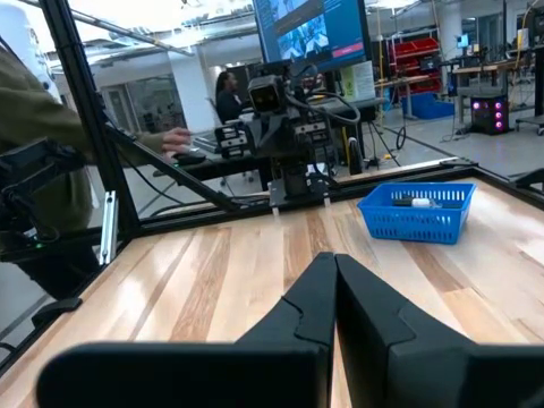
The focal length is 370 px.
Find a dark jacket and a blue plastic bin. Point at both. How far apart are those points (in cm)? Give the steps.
Dark jacket: pixel (0, 112), depth ≈ 73.8 cm
Blue plastic bin: pixel (396, 222), depth ≈ 52.8 cm
Gap in the image plane ≈ 77.8 cm
Depth gap = 73.8 - 52.8 = 21.0 cm
Straight-line distance = sqrt(gap in the image plane^2 + depth gap^2) = sqrt(77.8^2 + 21.0^2) = 80.6 cm
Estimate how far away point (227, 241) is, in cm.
65.7
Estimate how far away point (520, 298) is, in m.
0.37
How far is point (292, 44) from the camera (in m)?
1.27
